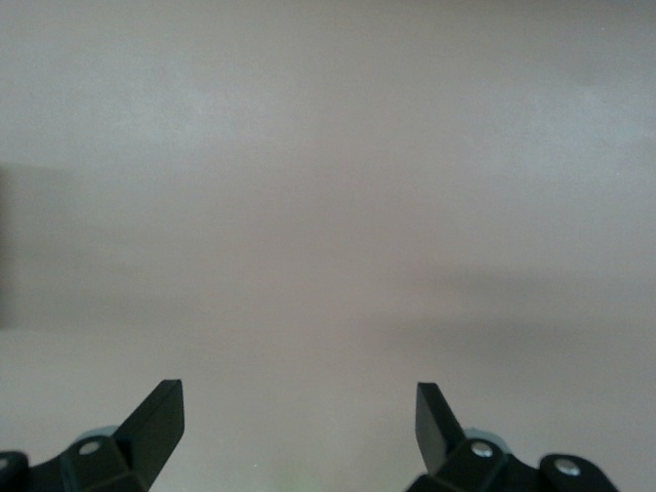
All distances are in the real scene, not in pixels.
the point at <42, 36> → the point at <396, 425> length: 76 centimetres
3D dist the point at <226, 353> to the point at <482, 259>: 41 centimetres
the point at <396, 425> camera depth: 62 centimetres
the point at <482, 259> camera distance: 58 centimetres
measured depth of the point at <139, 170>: 56 centimetres
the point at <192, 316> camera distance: 60 centimetres
